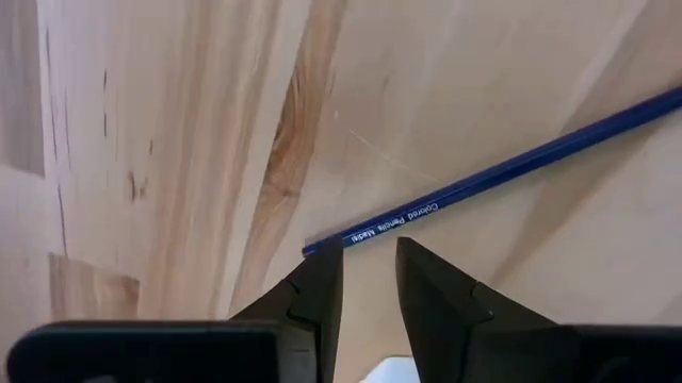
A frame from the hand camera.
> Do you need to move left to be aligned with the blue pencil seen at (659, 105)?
No
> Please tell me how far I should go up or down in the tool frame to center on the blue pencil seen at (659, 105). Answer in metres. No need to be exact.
0.04 metres up
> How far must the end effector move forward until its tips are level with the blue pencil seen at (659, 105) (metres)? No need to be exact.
0.02 metres
